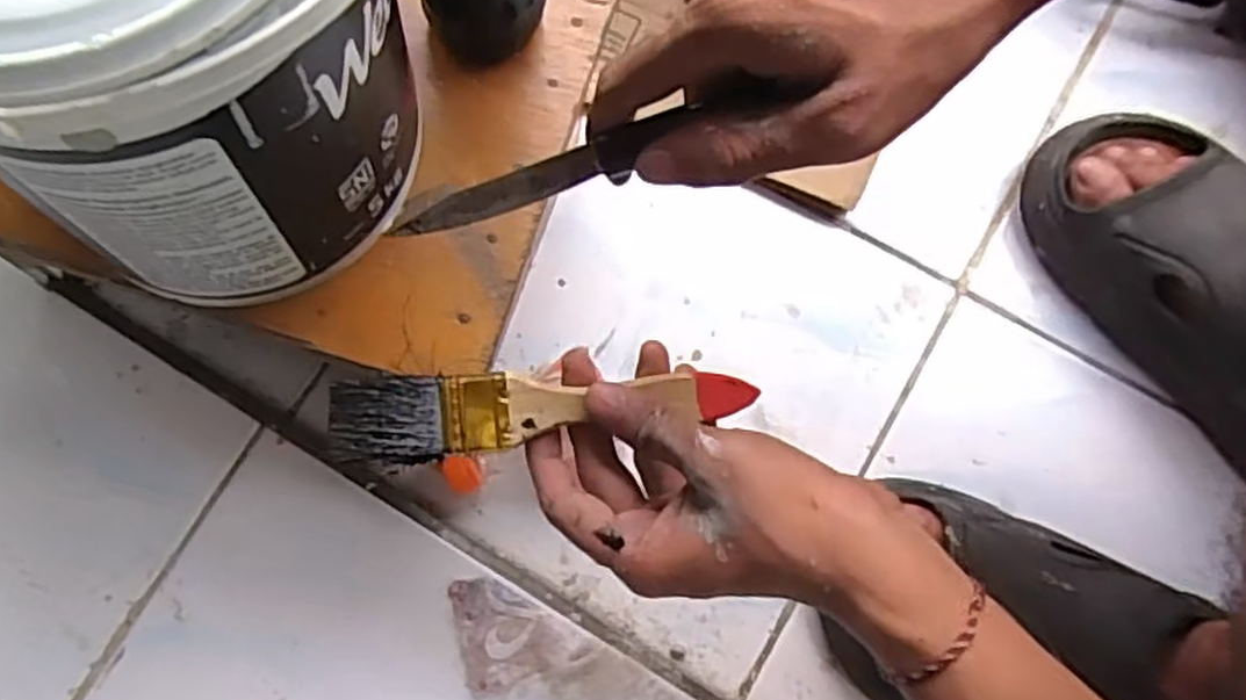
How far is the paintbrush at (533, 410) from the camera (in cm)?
34.6
